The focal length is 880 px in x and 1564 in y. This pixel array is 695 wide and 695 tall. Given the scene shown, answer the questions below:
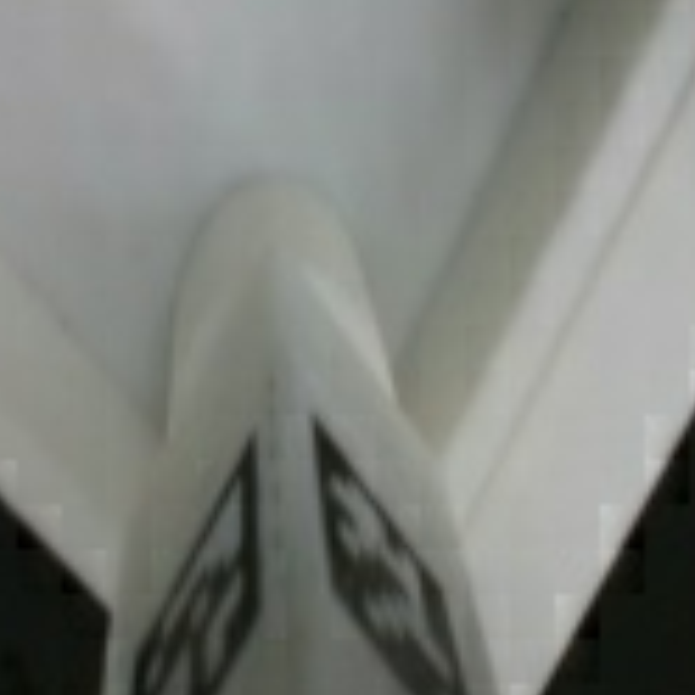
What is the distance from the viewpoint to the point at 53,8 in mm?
135

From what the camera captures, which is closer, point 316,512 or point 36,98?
point 316,512

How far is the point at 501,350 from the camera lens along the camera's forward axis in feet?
0.425

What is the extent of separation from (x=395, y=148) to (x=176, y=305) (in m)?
0.039

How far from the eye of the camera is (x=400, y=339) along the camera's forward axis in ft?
0.506

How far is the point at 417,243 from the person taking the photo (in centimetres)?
15.1

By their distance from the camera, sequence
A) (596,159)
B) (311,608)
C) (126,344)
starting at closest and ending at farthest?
(311,608)
(596,159)
(126,344)

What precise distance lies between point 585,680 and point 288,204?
0.082m

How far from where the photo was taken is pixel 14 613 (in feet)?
0.519

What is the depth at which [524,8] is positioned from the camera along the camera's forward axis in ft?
0.476

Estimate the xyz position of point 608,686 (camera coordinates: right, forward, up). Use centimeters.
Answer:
(5.1, 17.6, -3.7)

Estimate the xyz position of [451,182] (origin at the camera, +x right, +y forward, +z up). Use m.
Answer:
(0.018, 0.150, 0.016)

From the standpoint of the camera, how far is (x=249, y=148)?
0.144m

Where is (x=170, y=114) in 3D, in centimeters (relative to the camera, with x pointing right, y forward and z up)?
(-2.8, 14.1, 2.1)

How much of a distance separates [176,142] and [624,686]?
4.15 inches

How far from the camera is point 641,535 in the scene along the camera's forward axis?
0.557 feet

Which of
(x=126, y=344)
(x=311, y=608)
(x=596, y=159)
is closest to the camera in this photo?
(x=311, y=608)

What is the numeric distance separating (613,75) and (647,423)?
30 millimetres

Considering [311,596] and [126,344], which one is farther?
[126,344]

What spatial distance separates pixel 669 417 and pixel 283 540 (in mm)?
80

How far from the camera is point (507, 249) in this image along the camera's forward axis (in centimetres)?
13.8

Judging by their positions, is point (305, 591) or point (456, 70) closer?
point (305, 591)

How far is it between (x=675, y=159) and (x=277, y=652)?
3.19 inches
